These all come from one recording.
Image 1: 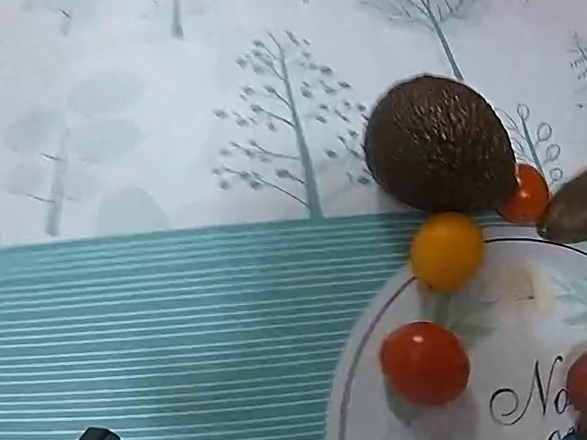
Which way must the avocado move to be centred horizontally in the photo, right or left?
left
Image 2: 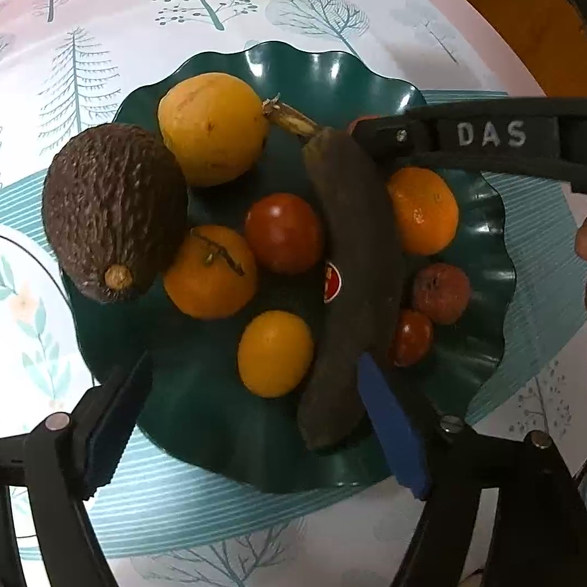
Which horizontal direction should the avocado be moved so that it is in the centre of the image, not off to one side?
right
